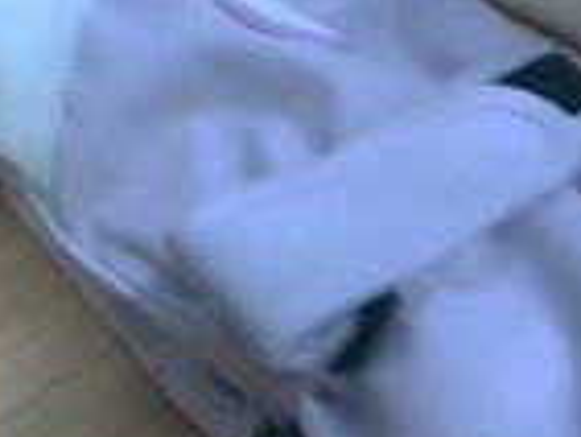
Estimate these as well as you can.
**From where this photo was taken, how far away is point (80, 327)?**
Roughly 20.0 cm.

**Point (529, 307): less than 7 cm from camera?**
Nope

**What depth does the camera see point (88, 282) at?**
About 16.6 cm from the camera.

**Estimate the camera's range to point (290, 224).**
I'd say 13.1 cm.

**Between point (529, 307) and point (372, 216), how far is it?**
I get 2.8 cm.

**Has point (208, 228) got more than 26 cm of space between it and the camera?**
Nope

